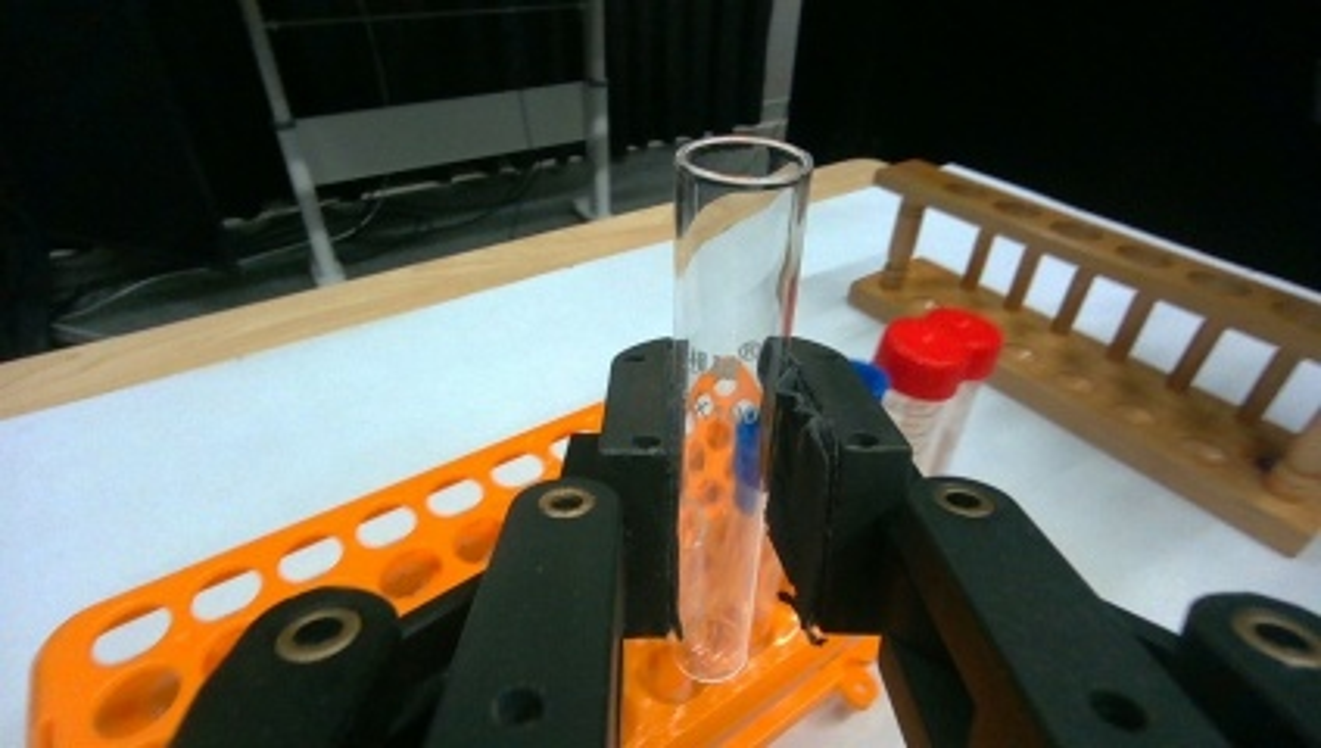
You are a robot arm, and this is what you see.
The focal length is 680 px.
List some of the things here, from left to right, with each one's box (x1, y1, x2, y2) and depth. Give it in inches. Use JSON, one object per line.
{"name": "orange plastic test tube rack", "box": [28, 405, 879, 748], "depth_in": 6.8}
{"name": "wooden test tube rack", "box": [851, 162, 1321, 555], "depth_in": 11.2}
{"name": "blue cap", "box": [851, 358, 888, 399], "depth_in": 6.2}

